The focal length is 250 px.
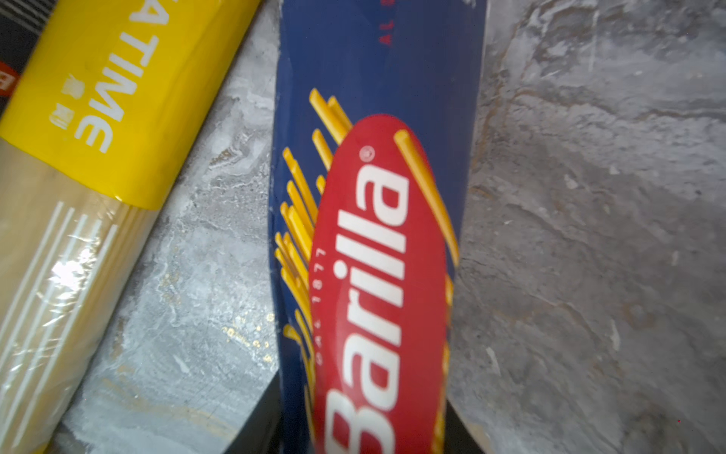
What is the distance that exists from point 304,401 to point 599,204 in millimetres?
148

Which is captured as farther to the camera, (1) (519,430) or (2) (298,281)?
(1) (519,430)

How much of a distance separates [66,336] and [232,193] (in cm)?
9.6

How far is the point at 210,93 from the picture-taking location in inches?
5.04

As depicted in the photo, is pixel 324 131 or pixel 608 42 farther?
pixel 608 42

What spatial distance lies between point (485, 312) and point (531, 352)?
26 mm

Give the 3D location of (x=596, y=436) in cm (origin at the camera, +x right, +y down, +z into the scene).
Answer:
(11.4, 9.1, 11.5)

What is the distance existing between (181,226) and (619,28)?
234mm

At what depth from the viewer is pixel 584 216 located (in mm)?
118

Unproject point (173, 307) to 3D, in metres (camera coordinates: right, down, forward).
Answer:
(-0.092, 0.043, 0.136)

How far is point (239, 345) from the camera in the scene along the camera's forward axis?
0.433 ft

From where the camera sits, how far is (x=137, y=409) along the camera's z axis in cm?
13.6

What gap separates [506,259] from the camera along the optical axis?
121 millimetres

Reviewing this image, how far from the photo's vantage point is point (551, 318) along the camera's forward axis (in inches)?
4.65

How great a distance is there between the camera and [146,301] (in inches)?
5.43

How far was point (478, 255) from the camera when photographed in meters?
0.122

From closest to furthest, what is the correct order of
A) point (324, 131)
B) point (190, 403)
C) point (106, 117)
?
point (324, 131)
point (106, 117)
point (190, 403)
